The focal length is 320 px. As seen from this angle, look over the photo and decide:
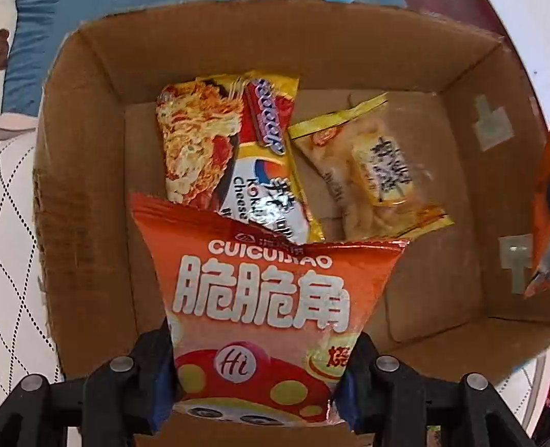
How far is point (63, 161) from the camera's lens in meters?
0.14

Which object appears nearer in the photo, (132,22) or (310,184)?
(132,22)

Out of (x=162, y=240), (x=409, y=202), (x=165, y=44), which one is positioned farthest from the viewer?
(x=409, y=202)

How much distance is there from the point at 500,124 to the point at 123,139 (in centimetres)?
32.7

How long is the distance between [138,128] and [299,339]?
219 mm

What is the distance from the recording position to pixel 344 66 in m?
0.23

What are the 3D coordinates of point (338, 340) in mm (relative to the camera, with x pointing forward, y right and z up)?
(81, 18, -32)

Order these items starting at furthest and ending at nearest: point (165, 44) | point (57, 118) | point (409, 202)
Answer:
point (409, 202), point (165, 44), point (57, 118)

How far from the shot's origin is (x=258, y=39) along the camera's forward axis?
0.18 meters

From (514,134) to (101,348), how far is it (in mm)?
347

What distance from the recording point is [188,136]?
19.9cm

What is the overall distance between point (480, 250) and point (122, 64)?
1.140ft

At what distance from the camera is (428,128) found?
0.896 feet

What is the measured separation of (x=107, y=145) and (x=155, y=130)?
0.05m

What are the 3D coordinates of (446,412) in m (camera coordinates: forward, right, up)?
(0.064, 0.047, -0.051)

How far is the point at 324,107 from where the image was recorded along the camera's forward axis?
0.851ft

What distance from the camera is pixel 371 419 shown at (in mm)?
66

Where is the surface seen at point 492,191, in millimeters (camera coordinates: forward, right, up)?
(242, 205, 29)

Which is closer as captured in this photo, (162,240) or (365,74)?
(162,240)

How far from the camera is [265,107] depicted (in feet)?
0.69

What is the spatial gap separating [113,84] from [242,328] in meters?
0.21

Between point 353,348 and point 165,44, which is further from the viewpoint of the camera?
point 165,44

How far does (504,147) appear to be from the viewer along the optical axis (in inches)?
8.65
